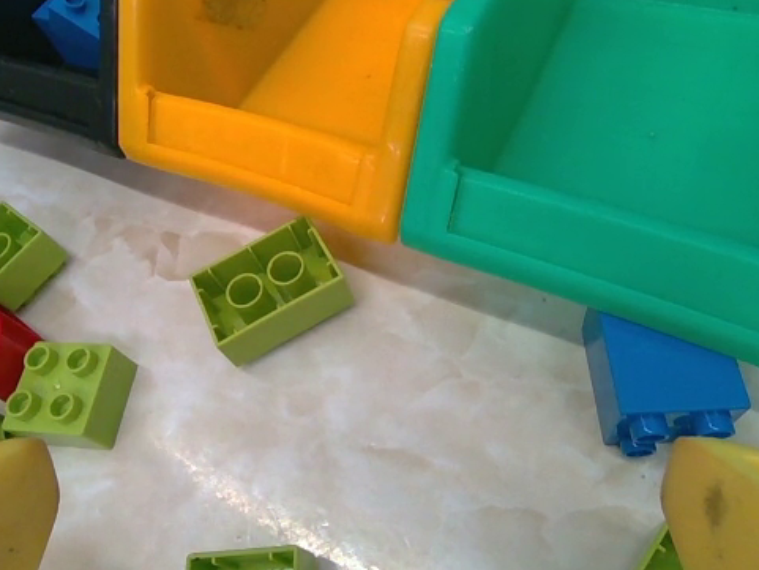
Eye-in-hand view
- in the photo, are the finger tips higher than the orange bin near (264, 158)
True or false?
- False.
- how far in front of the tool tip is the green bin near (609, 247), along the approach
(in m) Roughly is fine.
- About 0.08m.
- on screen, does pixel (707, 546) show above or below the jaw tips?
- Below.
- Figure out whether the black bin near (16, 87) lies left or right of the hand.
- Left.
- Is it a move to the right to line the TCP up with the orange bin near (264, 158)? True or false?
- False.
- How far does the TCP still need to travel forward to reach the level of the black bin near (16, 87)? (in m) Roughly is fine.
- About 0.20m.
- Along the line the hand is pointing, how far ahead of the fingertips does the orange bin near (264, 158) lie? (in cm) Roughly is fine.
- About 13cm.
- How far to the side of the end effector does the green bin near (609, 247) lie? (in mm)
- 68mm right.
